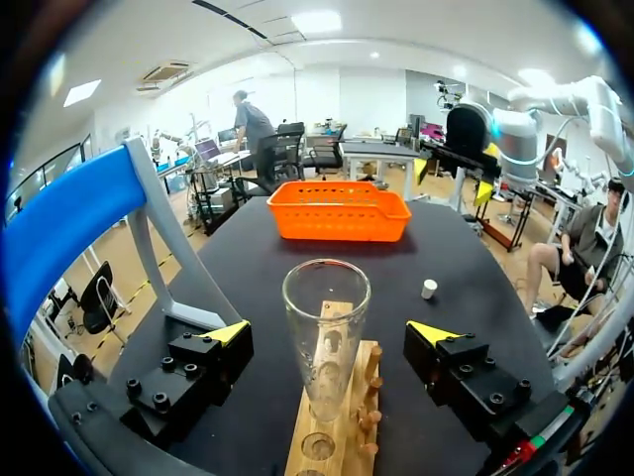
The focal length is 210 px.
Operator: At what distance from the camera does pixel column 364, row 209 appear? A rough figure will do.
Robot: 39 cm
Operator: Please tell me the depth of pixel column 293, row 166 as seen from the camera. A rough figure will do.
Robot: 179 cm
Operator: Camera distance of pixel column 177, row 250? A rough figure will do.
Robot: 18 cm
